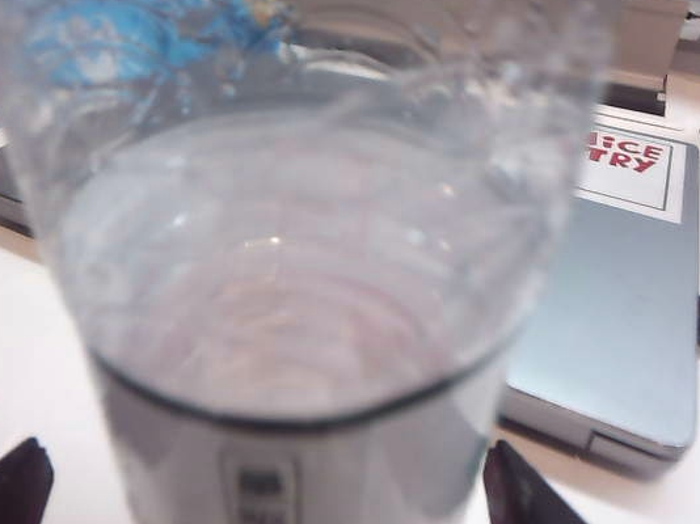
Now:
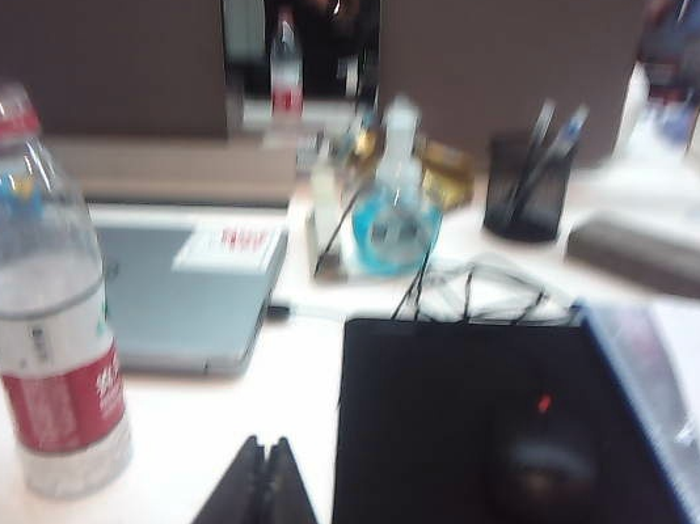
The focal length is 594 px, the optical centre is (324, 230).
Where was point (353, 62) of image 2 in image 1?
out of view
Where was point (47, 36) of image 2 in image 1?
out of view
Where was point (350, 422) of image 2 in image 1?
out of view
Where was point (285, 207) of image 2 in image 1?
[656, 101]
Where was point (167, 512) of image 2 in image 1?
out of view
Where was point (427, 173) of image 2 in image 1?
out of view
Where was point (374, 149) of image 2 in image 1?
out of view
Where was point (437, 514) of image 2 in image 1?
out of view
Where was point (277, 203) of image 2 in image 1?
[640, 91]
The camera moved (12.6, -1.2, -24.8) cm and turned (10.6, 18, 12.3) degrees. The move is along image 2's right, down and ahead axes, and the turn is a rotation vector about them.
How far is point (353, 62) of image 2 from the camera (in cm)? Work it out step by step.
Same point in image 1: out of view, so can't triangulate
Depth: about 75.6 cm
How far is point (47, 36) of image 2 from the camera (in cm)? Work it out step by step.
Same point in image 1: out of view, so can't triangulate
Depth: about 77.9 cm
